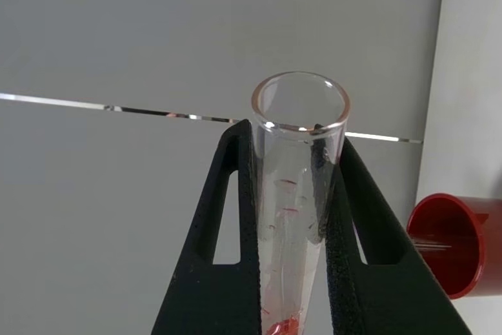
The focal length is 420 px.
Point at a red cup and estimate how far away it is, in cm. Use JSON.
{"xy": [485, 240], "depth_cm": 29.5}
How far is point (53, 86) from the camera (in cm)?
36.5
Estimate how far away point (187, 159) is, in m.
0.409
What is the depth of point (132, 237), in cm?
40.1
